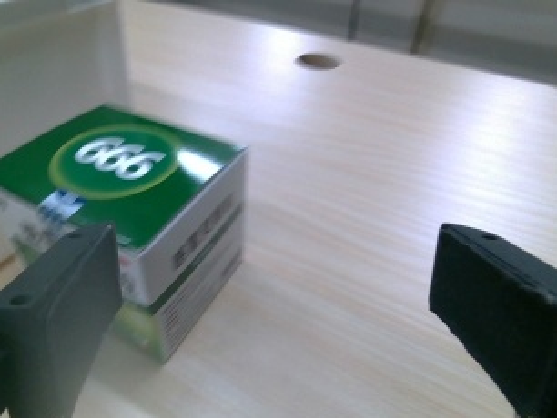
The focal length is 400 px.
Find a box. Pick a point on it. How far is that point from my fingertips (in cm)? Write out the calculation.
Where the fingertips would meet: pixel (270, 240), depth ≈ 11.2 cm
Box: pixel (128, 206), depth ≈ 14.6 cm
Ahead = object depth − fingertip depth = 14.6 − 11.2 = 3.4 cm
Right of the fingertips ≈ -5.0 cm
Down from the fingertips ≈ -1.1 cm
Total distance = √(ahead² + right² + down²) = √(3.4² + (-5.0)² + (-1.1)²) = 6.1 cm
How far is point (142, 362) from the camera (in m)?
0.181
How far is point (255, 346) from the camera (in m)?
0.189
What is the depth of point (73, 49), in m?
0.202
